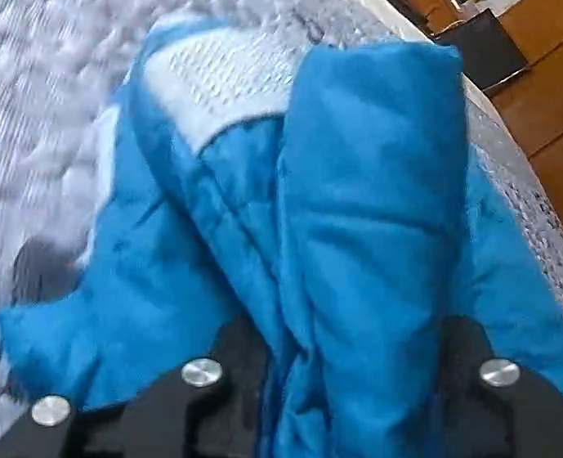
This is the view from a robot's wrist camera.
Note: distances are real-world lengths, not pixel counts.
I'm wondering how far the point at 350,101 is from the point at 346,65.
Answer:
About 0.8 cm
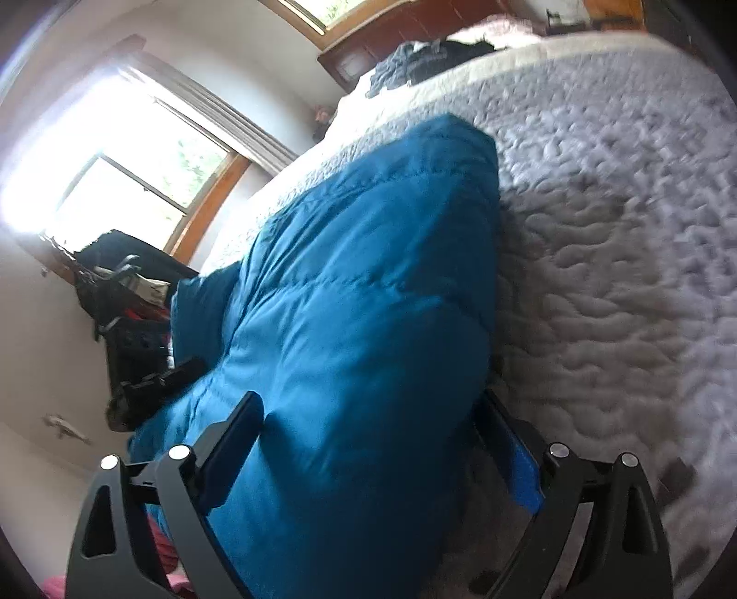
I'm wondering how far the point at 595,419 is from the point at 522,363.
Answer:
About 5.7 cm
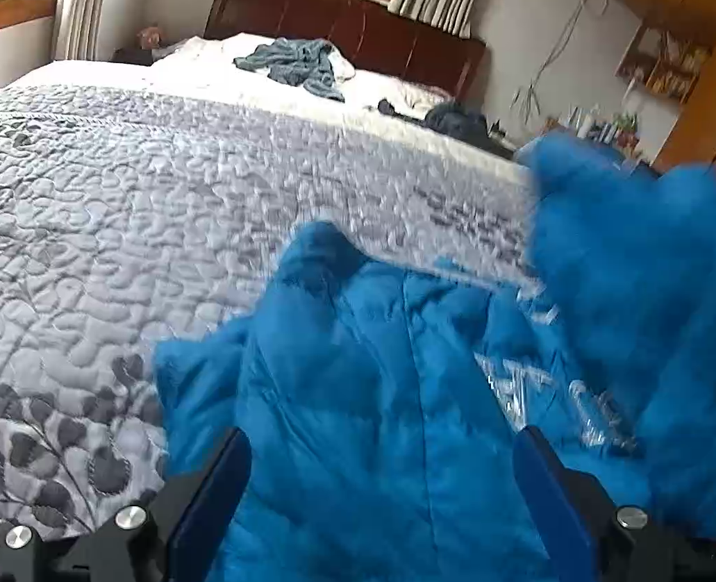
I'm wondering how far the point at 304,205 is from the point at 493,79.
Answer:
About 291.5 cm
